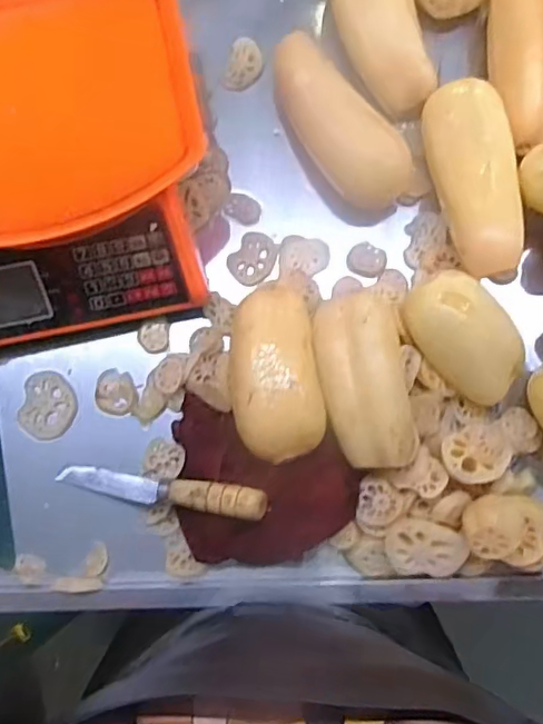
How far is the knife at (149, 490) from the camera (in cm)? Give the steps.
Edge pixels: (56, 477), (269, 506)
Actual span across the line of sight ≈ 19.4 cm
Apparent span = sqrt((269 - 56)^2 + (506 - 477)^2) = 215 px
Focal length ≈ 630 px
Depth = focal length * actual span / apparent span = 630 * 19.4 / 215 = 56.8 cm
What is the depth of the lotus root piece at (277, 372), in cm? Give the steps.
Edge pixels: (261, 285), (291, 460)
Actual span across the line of sight ≈ 16.2 cm
Apparent span = sqrt((291 - 261)^2 + (460 - 285)^2) = 178 px
Depth = focal length * actual span / apparent span = 630 * 16.2 / 178 = 57.3 cm
